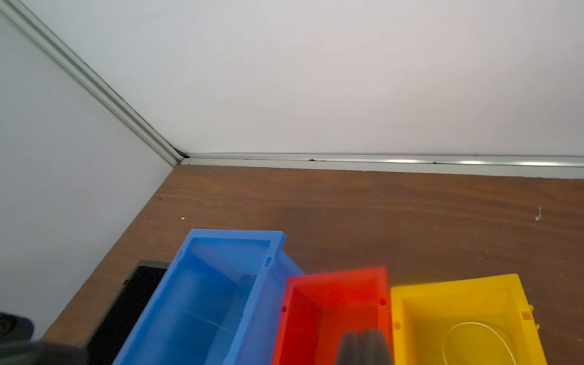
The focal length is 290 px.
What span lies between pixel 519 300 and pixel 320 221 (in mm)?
306

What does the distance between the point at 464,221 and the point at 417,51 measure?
0.223 metres

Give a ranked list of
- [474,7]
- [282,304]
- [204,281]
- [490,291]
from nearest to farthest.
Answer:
1. [490,291]
2. [474,7]
3. [282,304]
4. [204,281]

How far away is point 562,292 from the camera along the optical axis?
260 millimetres

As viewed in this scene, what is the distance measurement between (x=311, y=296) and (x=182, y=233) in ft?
1.208

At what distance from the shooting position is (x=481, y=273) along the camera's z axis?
12.30 inches

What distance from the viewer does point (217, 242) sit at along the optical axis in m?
0.405

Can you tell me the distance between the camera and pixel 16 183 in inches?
24.64

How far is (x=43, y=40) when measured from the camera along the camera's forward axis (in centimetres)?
62.6

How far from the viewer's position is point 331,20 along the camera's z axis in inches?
14.00

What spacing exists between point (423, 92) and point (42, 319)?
0.800m

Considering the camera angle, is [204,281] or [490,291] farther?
[204,281]

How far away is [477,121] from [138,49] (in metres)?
0.579

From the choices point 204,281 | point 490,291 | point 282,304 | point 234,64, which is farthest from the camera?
point 234,64

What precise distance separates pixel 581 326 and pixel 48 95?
89.5 centimetres

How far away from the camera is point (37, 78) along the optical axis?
2.077ft

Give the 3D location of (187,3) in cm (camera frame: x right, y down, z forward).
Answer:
(-14.1, -23.5, 44.4)

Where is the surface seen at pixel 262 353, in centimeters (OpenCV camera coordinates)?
(-2.8, 17.0, 31.3)

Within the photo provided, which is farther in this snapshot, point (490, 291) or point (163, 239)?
point (163, 239)

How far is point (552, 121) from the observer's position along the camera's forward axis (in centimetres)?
30.4

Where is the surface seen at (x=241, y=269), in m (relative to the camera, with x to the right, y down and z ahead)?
(-0.070, 0.123, 0.451)

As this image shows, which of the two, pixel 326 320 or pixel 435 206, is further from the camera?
pixel 435 206

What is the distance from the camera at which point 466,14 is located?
27.5 cm
